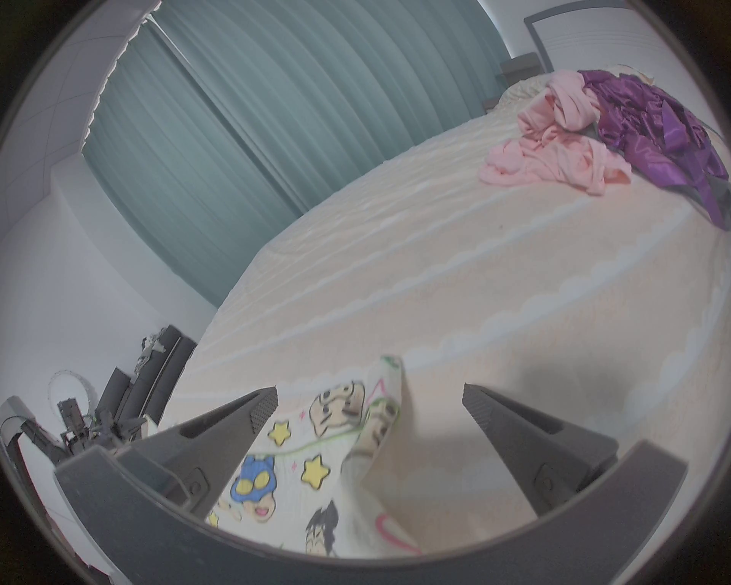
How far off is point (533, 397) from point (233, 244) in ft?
6.530

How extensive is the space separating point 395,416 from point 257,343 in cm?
25.8

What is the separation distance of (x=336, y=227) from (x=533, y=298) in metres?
0.412

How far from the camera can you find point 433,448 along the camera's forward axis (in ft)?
0.276

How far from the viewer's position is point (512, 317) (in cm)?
10.5

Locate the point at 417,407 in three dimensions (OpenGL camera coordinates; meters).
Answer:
(0.031, -0.068, -0.105)

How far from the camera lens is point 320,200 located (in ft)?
4.151

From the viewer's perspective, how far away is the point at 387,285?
0.649 ft

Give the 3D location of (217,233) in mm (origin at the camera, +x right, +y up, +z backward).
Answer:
(-1304, 524, -1454)

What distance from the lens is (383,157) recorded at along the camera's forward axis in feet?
3.553

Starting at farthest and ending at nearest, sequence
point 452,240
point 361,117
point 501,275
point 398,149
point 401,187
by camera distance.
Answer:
point 398,149
point 361,117
point 401,187
point 452,240
point 501,275

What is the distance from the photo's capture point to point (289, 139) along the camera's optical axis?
0.984 meters

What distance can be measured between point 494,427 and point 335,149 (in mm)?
1382

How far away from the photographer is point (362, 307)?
0.643ft

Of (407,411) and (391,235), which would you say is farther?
(391,235)

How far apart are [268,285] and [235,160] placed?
4.171 ft

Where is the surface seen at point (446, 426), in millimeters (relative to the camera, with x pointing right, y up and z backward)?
(43, -71, -89)

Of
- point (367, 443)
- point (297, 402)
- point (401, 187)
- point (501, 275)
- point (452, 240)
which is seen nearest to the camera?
point (367, 443)

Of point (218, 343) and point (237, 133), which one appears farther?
point (237, 133)

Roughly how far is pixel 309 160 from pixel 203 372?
4.119 feet

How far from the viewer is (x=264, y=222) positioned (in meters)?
1.413

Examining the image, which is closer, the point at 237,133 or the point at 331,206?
the point at 331,206

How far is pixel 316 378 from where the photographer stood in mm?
166
